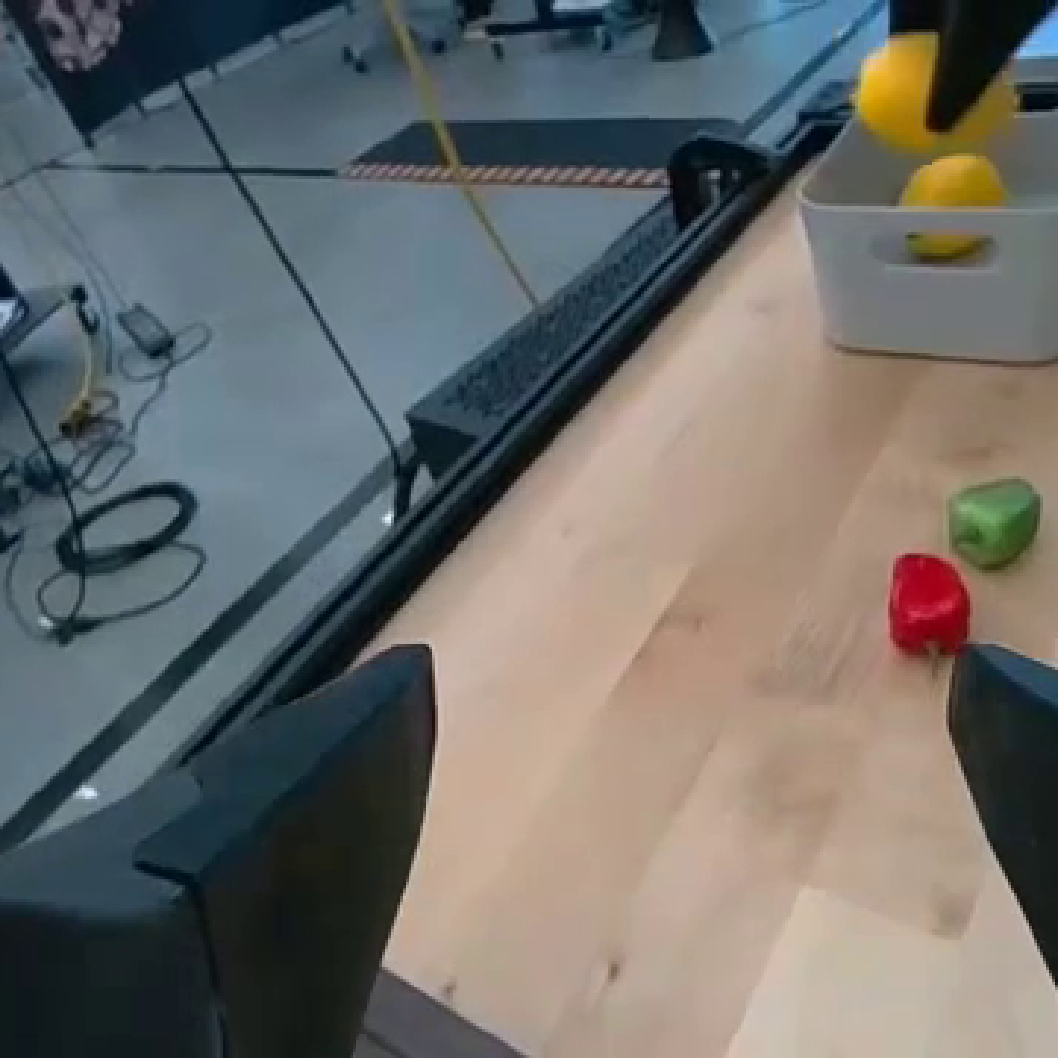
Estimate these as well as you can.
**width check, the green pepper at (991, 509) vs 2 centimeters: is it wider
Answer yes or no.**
yes

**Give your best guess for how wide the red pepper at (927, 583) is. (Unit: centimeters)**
3

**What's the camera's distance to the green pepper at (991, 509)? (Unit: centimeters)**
36

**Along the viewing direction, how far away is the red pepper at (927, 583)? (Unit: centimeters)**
34

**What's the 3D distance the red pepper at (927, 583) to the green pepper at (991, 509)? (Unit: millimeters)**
46

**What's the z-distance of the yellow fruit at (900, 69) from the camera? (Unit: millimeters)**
414

